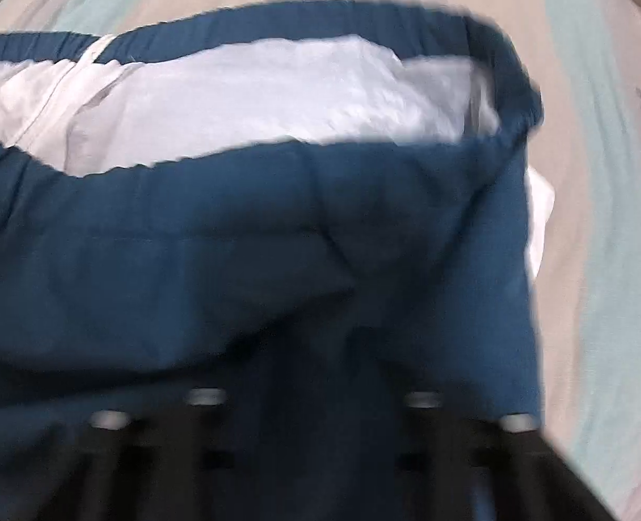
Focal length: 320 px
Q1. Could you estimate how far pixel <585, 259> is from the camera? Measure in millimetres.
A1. Approximately 185 millimetres.

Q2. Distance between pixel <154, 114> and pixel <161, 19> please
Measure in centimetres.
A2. Approximately 12.5 centimetres.

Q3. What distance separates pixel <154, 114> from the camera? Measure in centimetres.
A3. Approximately 15.4 centimetres.

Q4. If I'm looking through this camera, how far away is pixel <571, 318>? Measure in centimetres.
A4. Approximately 16.8 centimetres.

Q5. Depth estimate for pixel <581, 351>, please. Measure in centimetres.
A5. Approximately 16.3 centimetres.

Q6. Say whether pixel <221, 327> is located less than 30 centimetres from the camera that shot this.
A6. Yes.

